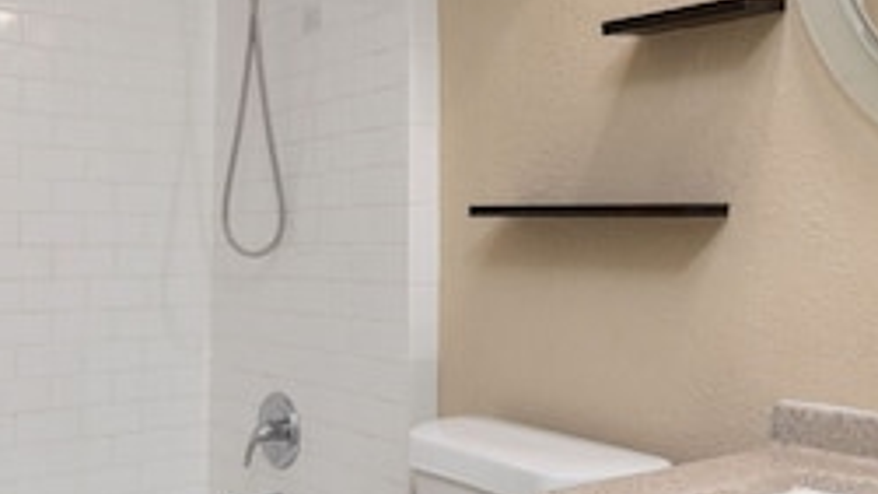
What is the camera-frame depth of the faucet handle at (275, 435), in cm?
237.3
